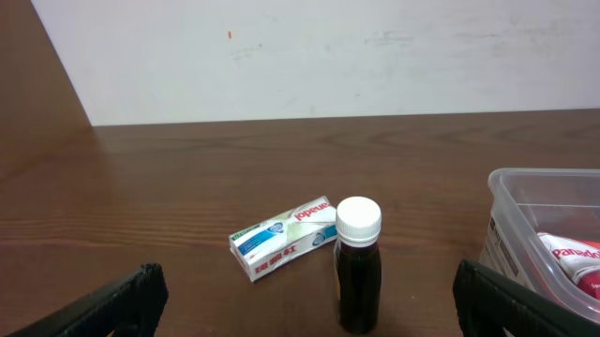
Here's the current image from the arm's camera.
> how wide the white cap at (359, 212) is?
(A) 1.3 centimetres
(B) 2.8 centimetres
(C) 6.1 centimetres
B
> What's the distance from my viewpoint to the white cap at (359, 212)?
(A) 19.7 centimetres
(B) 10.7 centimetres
A
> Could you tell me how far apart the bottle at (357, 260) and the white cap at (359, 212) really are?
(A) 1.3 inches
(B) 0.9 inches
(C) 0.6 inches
A
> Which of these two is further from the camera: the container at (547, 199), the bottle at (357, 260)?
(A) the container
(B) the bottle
A
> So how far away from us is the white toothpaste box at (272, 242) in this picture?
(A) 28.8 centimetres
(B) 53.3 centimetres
A
